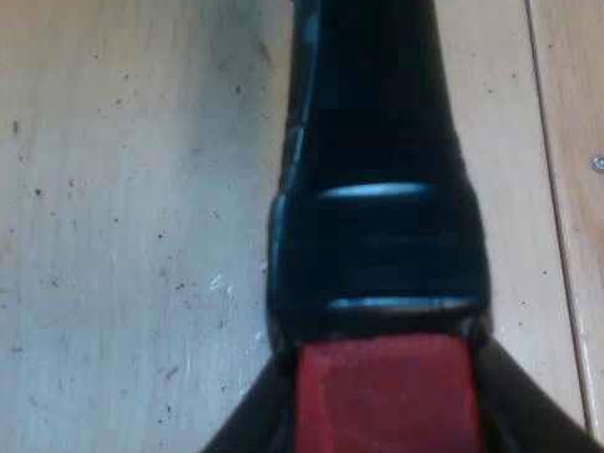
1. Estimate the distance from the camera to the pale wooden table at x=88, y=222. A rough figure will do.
Estimated at 0.25 metres.
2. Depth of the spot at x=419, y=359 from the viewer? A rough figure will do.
It's 0.09 metres away.
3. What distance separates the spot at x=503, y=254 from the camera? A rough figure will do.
That's 0.24 metres.
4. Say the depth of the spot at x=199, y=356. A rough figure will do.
Approximately 0.23 metres.
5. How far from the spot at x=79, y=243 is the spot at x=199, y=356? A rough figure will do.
Somewhere around 0.05 metres.
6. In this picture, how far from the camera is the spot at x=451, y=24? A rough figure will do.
It's roughly 0.26 metres from the lens.
